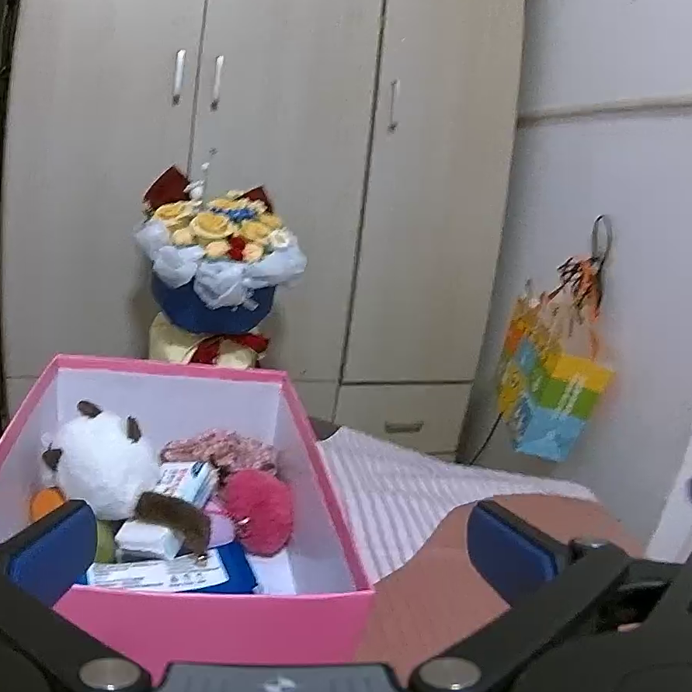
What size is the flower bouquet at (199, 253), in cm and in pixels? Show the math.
Physical size ≈ 25.1 cm
Edges: (136, 239), (298, 276)
Size in pixels = √((298 - 136)² + (276 - 239)²) = 166 px
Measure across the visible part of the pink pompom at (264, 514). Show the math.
Physical size ≈ 6.4 cm
Edges: (244, 470), (280, 549)
Size in pixels = √((280 - 244)² + (549 - 470)²) = 87 px
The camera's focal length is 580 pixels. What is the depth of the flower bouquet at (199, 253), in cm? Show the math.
Distance from the camera = focal length · physical size / size in pixels = 580 · 25.1 / 166 = 87.7 cm
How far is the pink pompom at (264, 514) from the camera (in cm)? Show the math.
Distance from the camera = focal length · physical size / size in pixels = 580 · 6.4 / 87 = 42.7 cm
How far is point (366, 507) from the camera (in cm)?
49.8
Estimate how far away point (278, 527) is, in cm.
40.9
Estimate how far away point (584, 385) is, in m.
0.832
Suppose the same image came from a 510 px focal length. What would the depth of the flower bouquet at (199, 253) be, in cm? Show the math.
Distance from the camera = focal length · physical size / size in pixels = 510 · 25.1 / 166 = 77.1 cm
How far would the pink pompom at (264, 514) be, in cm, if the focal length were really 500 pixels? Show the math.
Distance from the camera = focal length · physical size / size in pixels = 500 · 6.4 / 87 = 36.8 cm
